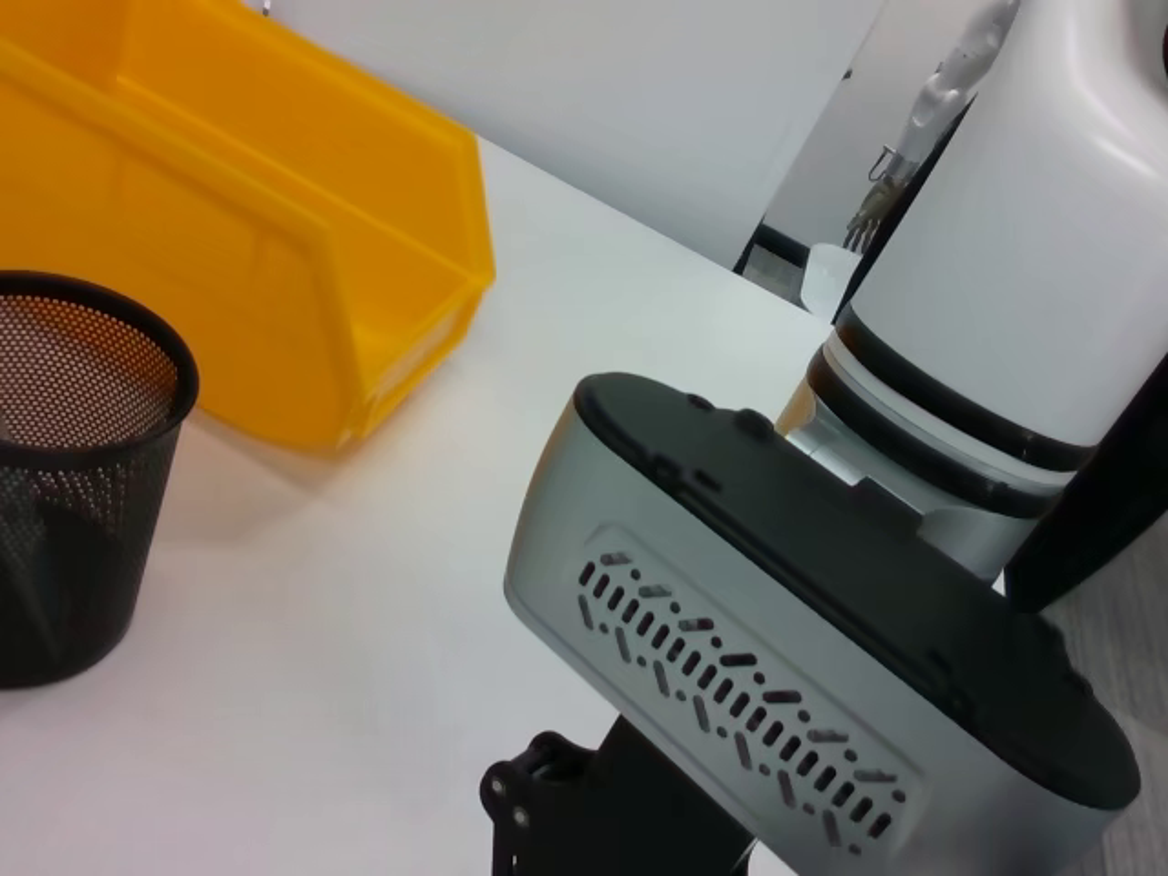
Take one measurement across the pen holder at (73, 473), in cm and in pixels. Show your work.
Actual size ≈ 12.0 cm
Edges: (99, 287), (99, 661)
Size in pixels = 661 - 287 = 374 px
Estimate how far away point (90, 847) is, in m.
0.321
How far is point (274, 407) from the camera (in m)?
0.458
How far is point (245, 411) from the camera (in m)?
0.466
